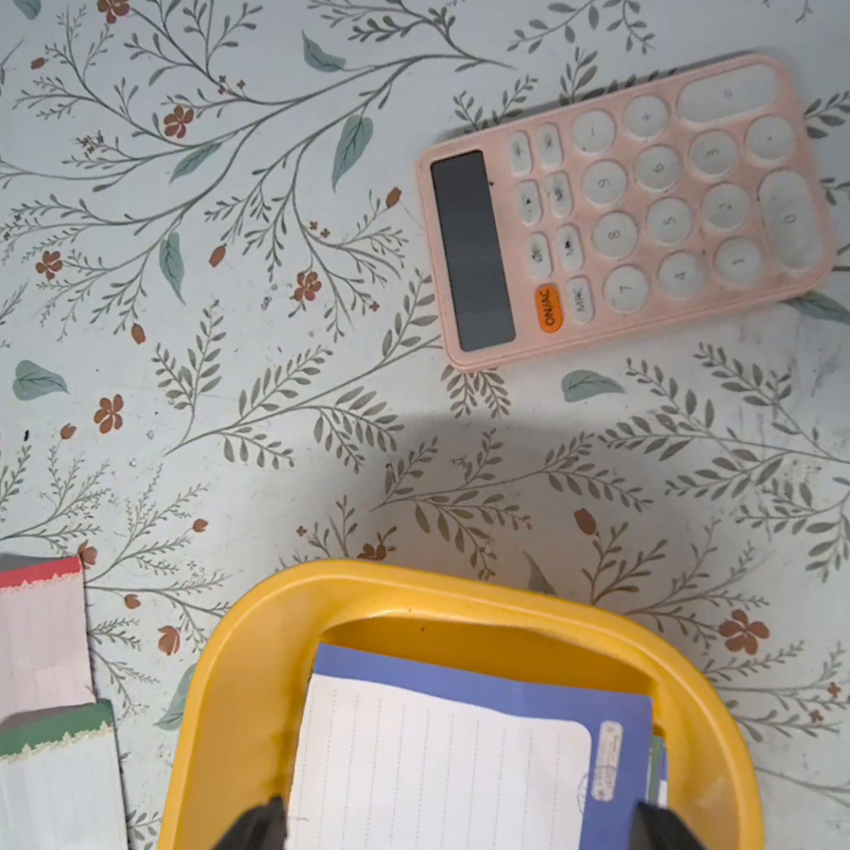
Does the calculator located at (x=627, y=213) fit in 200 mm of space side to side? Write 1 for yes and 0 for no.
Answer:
1
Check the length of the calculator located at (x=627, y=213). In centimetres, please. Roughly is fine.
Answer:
14 cm
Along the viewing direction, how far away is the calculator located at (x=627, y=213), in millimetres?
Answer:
236 mm
